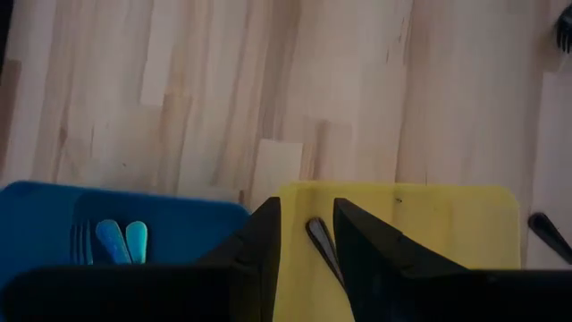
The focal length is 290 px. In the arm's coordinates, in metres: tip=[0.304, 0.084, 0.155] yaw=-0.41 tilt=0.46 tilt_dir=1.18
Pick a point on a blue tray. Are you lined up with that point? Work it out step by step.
Blue tray: pixel (54, 223)
Where the gripper would land: (301, 203)
Offset right in the picture: about -0.219 m
Offset up in the picture: about -0.016 m
Picture right, in the arm's axes = (cos(yaw), sin(yaw)) = (cos(-0.41), sin(-0.41)) = (0.917, -0.399)
Picture up, in the arm's axes = (-sin(yaw), cos(yaw)) = (0.399, 0.917)
Move = offset right * picture right + offset up * picture up = -0.219 * (0.917, -0.399) + (-0.016) * (0.399, 0.917) = (-0.207, 0.073) m
Goal = tip + move = (0.304, 0.084) + (-0.207, 0.073) = (0.097, 0.157) m
Distance to move = sqrt((-0.207)^2 + 0.073^2) = 0.219 m
Lined up (within 0.02 m)? 0.219 >= 0.02, so no
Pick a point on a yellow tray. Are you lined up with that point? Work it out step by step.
Yellow tray: pixel (447, 241)
Where the gripper would land: (301, 203)
Offset right in the picture: about 0.142 m
Offset up in the picture: about -0.039 m
Picture right, in the arm's axes = (cos(yaw), sin(yaw)) = (cos(-0.41), sin(-0.41)) = (0.917, -0.399)
Picture up, in the arm's axes = (-sin(yaw), cos(yaw)) = (0.399, 0.917)
Move = offset right * picture right + offset up * picture up = 0.142 * (0.917, -0.399) + (-0.039) * (0.399, 0.917) = (0.115, -0.092) m
Goal = tip + move = (0.304, 0.084) + (0.115, -0.092) = (0.419, -0.008) m
Distance to move = sqrt(0.115^2 + (-0.092)^2) = 0.147 m
Lined up (within 0.02 m)? 0.147 >= 0.02, so no
